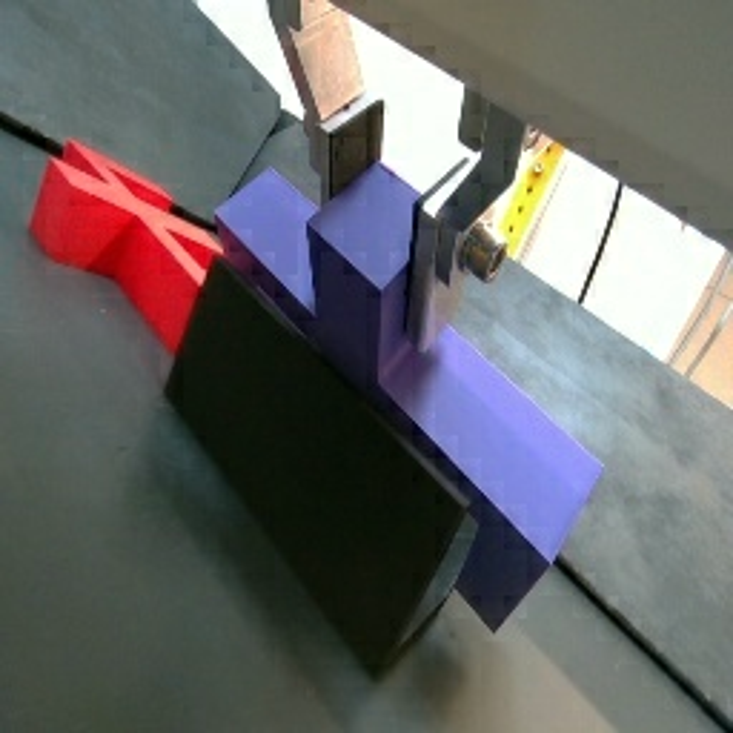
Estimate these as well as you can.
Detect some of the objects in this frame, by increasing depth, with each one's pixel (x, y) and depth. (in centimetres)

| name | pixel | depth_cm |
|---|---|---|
| black rectangular block | [367, 525] | 13.7 |
| red X-shaped block | [93, 213] | 22.2 |

